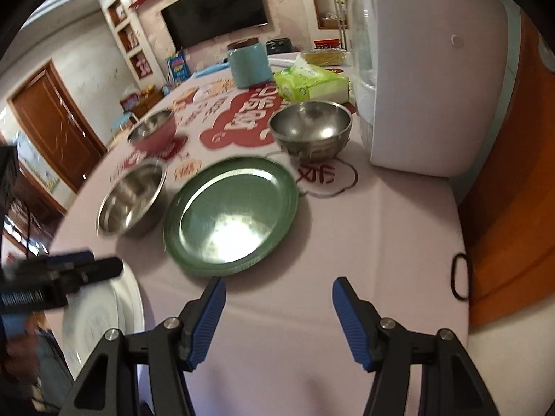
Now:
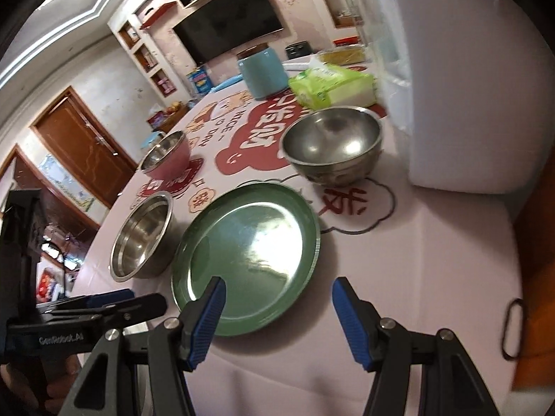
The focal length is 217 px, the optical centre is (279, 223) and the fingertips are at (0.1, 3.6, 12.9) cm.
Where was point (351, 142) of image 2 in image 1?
[325, 129]
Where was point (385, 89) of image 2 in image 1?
[358, 91]
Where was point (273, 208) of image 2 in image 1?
[258, 176]
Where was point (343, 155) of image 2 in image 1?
[319, 138]
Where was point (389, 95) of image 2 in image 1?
[360, 96]
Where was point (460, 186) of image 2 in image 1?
[412, 168]
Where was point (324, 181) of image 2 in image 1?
[302, 155]
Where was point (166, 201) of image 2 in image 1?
[159, 167]
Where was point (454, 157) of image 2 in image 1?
[406, 143]
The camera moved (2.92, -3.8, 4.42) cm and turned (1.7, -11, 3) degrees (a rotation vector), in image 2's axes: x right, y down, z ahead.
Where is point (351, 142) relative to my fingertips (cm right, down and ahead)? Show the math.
Same point in image 1: (325, 129)
Lens distortion: too large to triangulate
Depth ≈ 21.6 cm
Right of the camera ≈ 7.9 cm
Down from the camera ≈ -8.9 cm
Offset = (right, down, depth) - fingertips = (7.9, -8.9, 21.6) - (0.1, 3.6, 12.9) = (7.8, -12.5, 8.7) cm
Between the fingers? no
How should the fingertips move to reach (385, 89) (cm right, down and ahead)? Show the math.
Same point in image 1: (358, 91)
Lens distortion: too large to triangulate
Depth ≈ 14.7 cm
Right of the camera ≈ 9.4 cm
Down from the camera ≈ -11.9 cm
Offset = (right, down, depth) - fingertips = (9.4, -11.9, 14.7) - (0.1, 3.6, 12.9) = (9.3, -15.5, 1.8) cm
Between the fingers? no
